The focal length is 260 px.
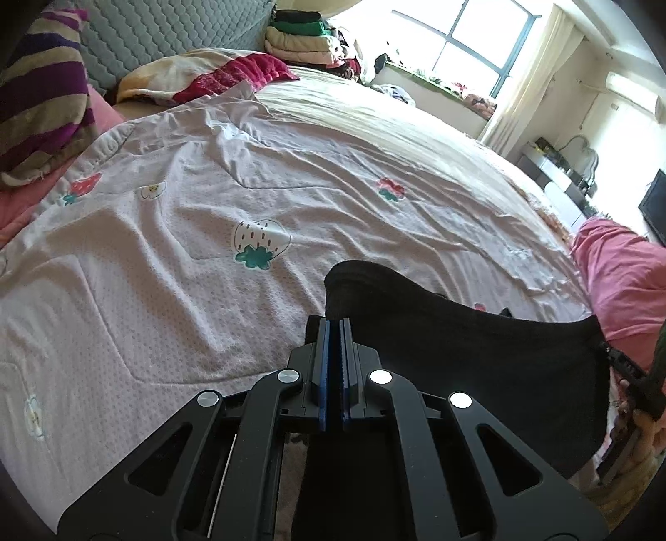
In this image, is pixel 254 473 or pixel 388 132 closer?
pixel 254 473

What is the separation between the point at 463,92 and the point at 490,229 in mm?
2630

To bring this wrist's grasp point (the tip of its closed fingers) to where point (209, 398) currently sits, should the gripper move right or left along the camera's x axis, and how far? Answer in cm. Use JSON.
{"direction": "left", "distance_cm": 3.6}

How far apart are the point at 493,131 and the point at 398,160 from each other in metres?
2.56

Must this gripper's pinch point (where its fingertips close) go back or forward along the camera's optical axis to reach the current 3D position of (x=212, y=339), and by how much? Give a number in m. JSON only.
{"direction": "forward", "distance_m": 0.044}

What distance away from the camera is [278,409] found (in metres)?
0.06

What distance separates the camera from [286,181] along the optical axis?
0.34 m

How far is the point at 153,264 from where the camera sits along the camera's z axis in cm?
18.4

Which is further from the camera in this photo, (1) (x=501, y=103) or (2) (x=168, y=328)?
(1) (x=501, y=103)

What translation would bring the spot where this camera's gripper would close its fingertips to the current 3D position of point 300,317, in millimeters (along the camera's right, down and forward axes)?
(-26, 8, 79)

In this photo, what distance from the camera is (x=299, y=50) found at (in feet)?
3.91

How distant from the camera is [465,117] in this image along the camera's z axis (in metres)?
2.18

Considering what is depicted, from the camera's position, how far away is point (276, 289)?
22.2 centimetres

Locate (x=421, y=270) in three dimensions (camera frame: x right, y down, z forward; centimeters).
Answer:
(11.0, 0.6, 30.7)

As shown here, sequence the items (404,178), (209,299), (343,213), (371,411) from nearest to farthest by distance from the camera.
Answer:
(371,411) < (209,299) < (343,213) < (404,178)

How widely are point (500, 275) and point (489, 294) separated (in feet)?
0.22

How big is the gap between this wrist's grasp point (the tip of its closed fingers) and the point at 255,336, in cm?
8.5

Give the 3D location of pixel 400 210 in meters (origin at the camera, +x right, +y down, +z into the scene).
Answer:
(0.107, -0.087, 0.386)

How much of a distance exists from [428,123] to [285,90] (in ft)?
2.40

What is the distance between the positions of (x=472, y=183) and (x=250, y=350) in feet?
2.31

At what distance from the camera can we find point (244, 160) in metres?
0.34

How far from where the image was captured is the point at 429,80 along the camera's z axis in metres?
1.99

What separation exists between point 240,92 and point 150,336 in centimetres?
49.9

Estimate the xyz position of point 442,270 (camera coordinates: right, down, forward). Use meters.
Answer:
(0.147, 0.006, 0.320)

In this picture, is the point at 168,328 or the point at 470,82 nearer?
the point at 168,328

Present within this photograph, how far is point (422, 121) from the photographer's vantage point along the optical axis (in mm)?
1027

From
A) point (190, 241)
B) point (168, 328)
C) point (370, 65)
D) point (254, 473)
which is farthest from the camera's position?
point (370, 65)
